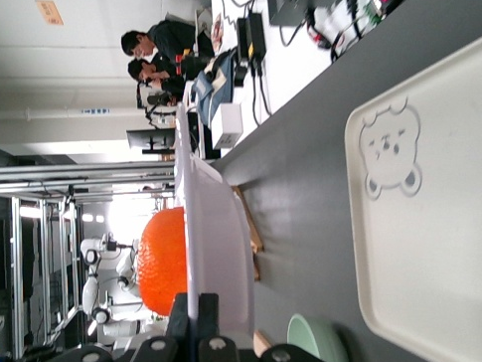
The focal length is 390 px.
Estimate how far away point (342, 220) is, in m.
0.540
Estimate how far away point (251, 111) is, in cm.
102.5
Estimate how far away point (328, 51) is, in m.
0.586
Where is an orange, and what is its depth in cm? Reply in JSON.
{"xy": [162, 271], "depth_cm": 19.9}
